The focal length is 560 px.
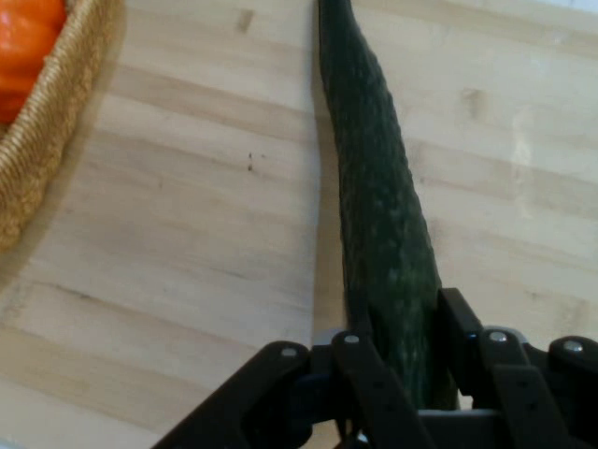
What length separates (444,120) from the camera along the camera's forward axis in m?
0.330

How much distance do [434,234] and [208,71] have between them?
0.167m

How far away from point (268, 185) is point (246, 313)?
0.073 m

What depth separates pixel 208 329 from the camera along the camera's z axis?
0.900ft

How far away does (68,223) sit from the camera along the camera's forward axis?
0.976ft

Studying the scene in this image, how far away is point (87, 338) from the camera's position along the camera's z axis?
0.272 metres

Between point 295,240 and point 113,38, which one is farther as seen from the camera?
point 113,38

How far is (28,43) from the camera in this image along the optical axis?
0.259 metres

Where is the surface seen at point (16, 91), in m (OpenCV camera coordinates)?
(-0.132, -0.062, 0.266)

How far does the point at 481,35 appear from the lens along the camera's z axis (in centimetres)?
35.9

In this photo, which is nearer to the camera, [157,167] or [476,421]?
[476,421]

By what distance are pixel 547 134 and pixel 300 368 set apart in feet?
0.836

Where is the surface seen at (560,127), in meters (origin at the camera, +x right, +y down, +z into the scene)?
(0.149, -0.055, 0.327)

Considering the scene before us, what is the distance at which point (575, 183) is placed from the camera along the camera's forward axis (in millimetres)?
310

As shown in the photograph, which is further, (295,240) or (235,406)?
(295,240)

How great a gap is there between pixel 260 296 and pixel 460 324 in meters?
0.146

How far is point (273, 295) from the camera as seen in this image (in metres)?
0.282

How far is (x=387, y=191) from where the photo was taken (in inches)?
7.81

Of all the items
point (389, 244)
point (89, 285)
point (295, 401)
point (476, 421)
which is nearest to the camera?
point (476, 421)

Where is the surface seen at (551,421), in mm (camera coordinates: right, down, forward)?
(43, 34, 97)

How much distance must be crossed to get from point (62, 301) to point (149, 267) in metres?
0.044

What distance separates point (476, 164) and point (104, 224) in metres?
0.204

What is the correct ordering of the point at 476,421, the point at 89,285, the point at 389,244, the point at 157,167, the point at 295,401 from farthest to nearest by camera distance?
the point at 157,167
the point at 89,285
the point at 389,244
the point at 295,401
the point at 476,421
